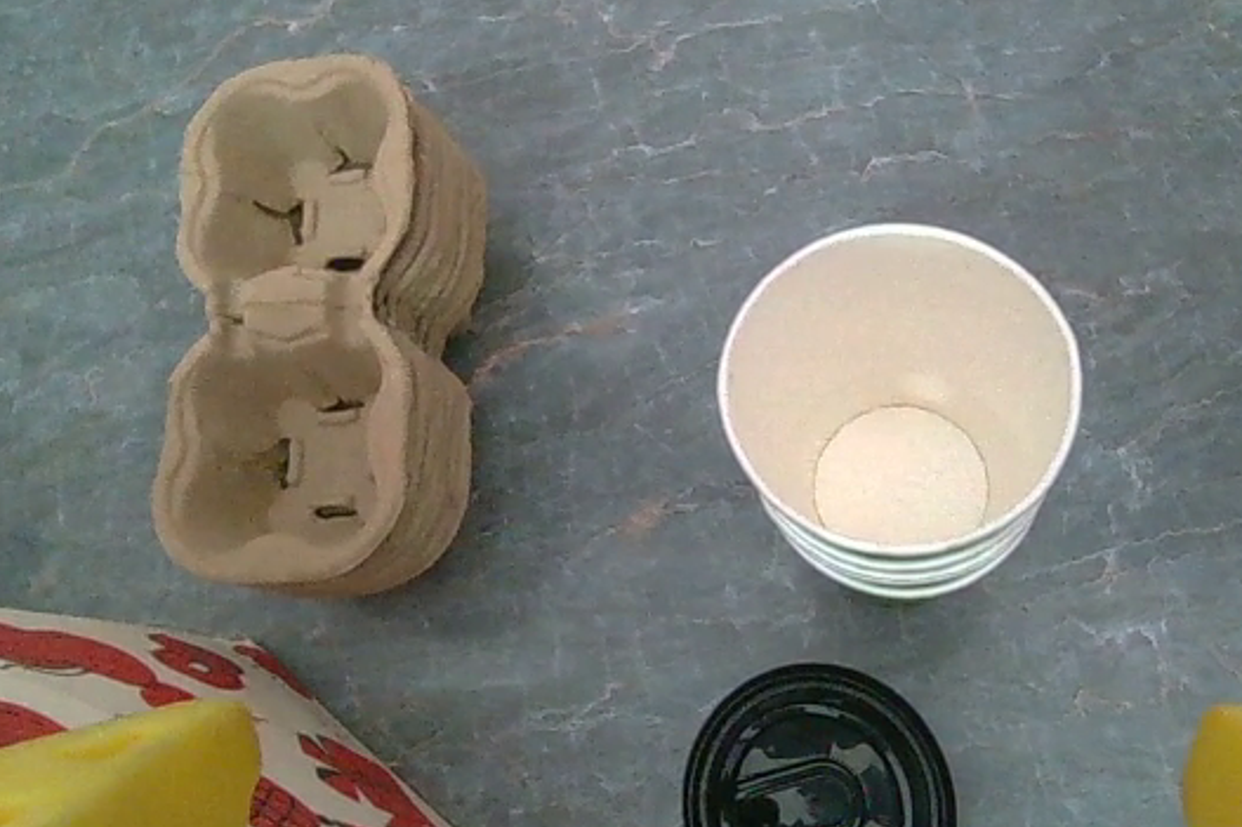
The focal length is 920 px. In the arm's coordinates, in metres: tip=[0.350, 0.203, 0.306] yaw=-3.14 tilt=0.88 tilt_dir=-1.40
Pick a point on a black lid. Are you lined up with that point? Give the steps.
Black lid: pixel (818, 804)
Where the gripper would land, going straight down: (866, 784)
Error right in the picture ≈ -0.017 m
Error up in the picture ≈ -0.006 m
Picture right, in the arm's axes = (cos(yaw), sin(yaw)) = (cos(-3.14), sin(-3.14)) = (-1.000, -0.002)
Picture up, in the arm's axes = (-sin(yaw), cos(yaw)) = (0.002, -1.000)
Move = error right · picture right + error up · picture up = -0.017 · (-1.000, -0.002) + (-0.006) · (0.002, -1.000) = (0.017, 0.006) m
New position = tip + move = (0.350, 0.203) + (0.017, 0.006) = (0.367, 0.209) m
Distance to move = √(0.017² + 0.006²) = 0.018 m
Lined up (within 0.02 m)? 0.018 < 0.02, so yes
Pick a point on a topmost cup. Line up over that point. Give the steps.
Topmost cup: pixel (896, 380)
Where the gripper would land, going straight down: (866, 784)
Error right in the picture ≈ 0.021 m
Error up in the picture ≈ 0.130 m
Picture right, in the arm's axes = (cos(yaw), sin(yaw)) = (cos(-3.14), sin(-3.14)) = (-1.000, -0.002)
Picture up, in the arm's axes = (-sin(yaw), cos(yaw)) = (0.002, -1.000)
Move = error right · picture right + error up · picture up = 0.021 · (-1.000, -0.002) + 0.130 · (0.002, -1.000) = (-0.021, -0.130) m
New position = tip + move = (0.350, 0.203) + (-0.021, -0.130) = (0.329, 0.073) m
Distance to move = √((-0.021)² + (-0.130)²) = 0.132 m
Lined up to begin with (within 0.02 m)? 0.132 ≥ 0.02, so no
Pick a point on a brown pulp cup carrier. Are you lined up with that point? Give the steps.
Brown pulp cup carrier: pixel (316, 451)
Where the gripper would land, going straight down: (866, 784)
Error right in the picture ≈ -0.223 m
Error up in the picture ≈ 0.131 m
Picture right, in the arm's axes = (cos(yaw), sin(yaw)) = (cos(-3.14), sin(-3.14)) = (-1.000, -0.002)
Picture up, in the arm's axes = (-sin(yaw), cos(yaw)) = (0.002, -1.000)
Move = error right · picture right + error up · picture up = -0.223 · (-1.000, -0.002) + 0.131 · (0.002, -1.000) = (0.223, -0.131) m
New position = tip + move = (0.350, 0.203) + (0.223, -0.131) = (0.573, 0.072) m
Distance to move = √(0.223² + (-0.131)²) = 0.259 m
Lined up (within 0.02 m)? 0.259 ≥ 0.02, so no
